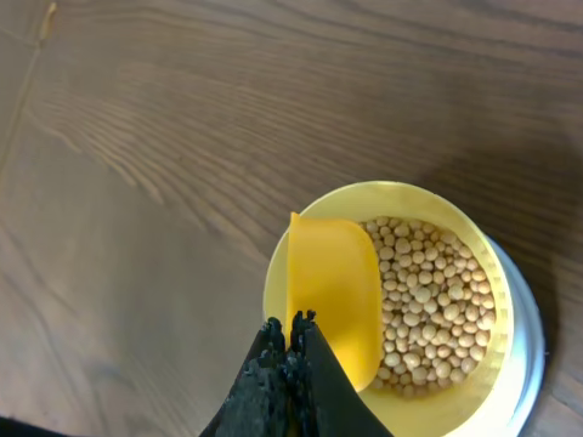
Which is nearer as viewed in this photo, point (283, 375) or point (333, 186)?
point (283, 375)

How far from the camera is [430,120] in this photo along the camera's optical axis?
0.266 meters

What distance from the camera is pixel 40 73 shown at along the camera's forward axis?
685 mm

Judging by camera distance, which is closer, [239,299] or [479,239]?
[479,239]

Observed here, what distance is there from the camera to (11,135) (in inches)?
28.16

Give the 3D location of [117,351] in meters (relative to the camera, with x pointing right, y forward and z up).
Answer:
(-0.191, 0.424, -0.146)

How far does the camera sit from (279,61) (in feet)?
1.159

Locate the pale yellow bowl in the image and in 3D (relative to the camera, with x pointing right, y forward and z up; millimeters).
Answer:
[379, 192], at (43, 195, 13)

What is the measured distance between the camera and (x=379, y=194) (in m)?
0.196

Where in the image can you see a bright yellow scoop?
(335,291)

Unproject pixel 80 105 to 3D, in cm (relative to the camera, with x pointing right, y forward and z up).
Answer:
(-31.3, 56.9, 16.9)

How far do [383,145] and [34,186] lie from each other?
589 mm

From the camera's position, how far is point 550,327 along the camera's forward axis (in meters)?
0.211

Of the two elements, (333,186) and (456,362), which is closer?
(456,362)

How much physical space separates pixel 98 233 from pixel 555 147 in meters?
0.471

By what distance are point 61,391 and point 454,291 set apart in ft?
1.632

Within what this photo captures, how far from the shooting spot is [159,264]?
0.406m

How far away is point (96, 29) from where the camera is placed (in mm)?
580

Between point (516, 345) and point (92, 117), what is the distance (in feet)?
1.845
